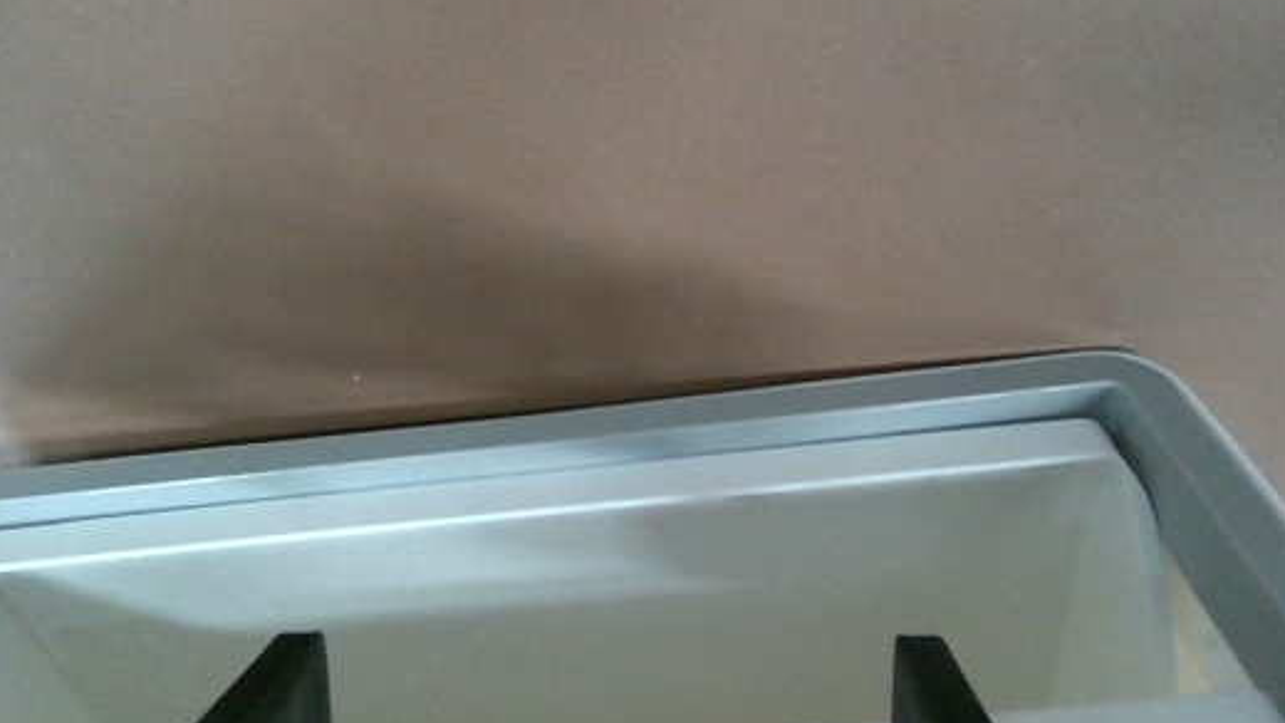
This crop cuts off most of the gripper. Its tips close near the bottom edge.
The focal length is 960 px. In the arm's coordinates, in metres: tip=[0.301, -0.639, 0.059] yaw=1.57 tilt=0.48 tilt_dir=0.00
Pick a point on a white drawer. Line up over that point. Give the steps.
White drawer: at (568, 590)
Spot straight below the gripper: (611, 690)
Gap right in the image ~ -0.012 m
Gap up in the image ~ -0.022 m (as if seen from straight overhead; perspective puts the point's pixel above the landing spot)
Image right, in the arm's axes = (cos(yaw), sin(yaw)) = (cos(1.57), sin(1.57)) = (0.001, 1.000)
Image up, in the arm's axes = (-sin(yaw), cos(yaw)) = (-1.000, 0.001)
Move = gap right * image right + gap up * image up = -0.012 * (0.001, 1.000) + (-0.022) * (-1.000, 0.001) = (0.022, -0.012) m
Goal = tip + move = (0.301, -0.639) + (0.022, -0.012) = (0.323, -0.651) m
Length of the move = sqrt(0.022**2 + (-0.012)**2) = 0.025 m
Lined up to begin with (within 0.02 m)? 0.025 >= 0.02, so no
